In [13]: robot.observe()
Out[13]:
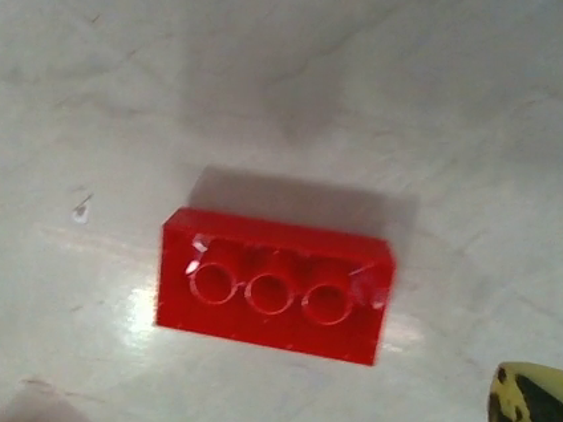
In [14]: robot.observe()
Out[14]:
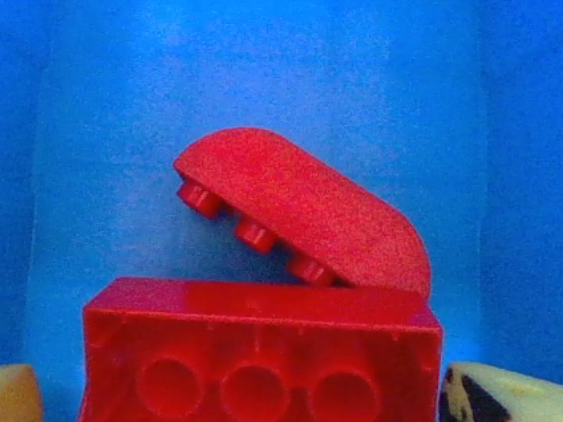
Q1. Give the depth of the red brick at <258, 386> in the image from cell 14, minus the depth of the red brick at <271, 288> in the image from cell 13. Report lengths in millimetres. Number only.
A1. -54

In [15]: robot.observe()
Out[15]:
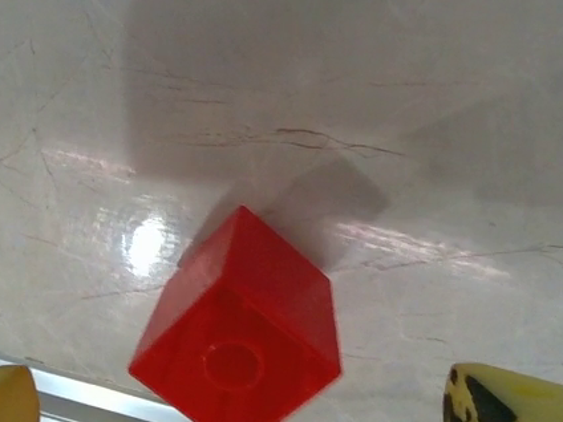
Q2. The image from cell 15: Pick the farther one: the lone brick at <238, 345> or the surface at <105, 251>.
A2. surface at <105, 251>

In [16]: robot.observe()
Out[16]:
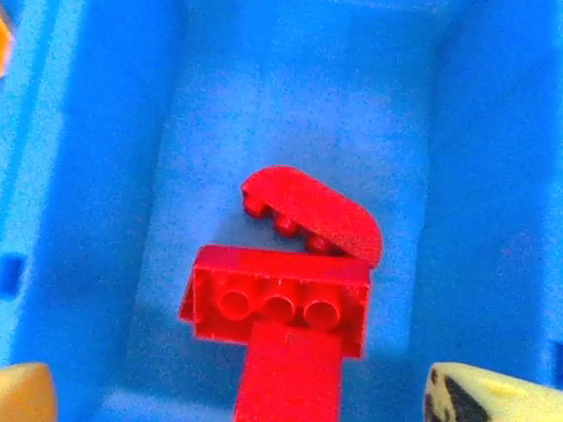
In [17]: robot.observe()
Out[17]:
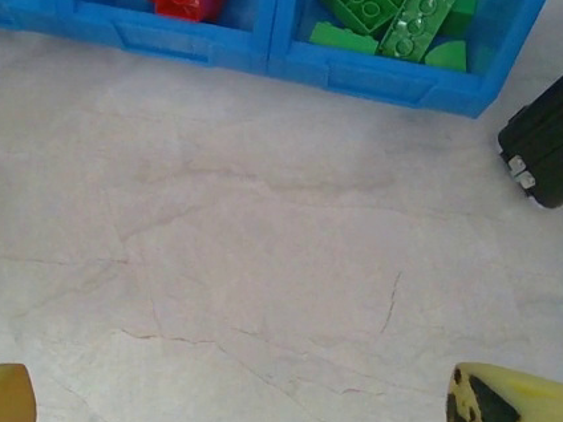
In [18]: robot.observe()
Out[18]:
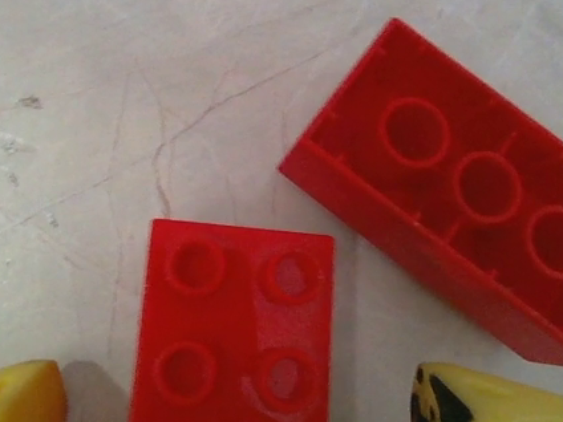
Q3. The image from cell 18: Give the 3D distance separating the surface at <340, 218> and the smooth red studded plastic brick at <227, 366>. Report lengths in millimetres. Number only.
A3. 40

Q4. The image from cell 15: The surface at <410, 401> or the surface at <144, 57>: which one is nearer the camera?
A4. surface at <144, 57>

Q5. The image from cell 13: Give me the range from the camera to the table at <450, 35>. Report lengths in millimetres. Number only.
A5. 145

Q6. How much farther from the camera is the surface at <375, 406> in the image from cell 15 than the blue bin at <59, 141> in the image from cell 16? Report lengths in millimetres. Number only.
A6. 22

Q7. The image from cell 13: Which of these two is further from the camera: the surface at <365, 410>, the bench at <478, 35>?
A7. surface at <365, 410>

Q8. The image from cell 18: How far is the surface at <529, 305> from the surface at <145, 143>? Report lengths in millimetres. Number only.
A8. 78

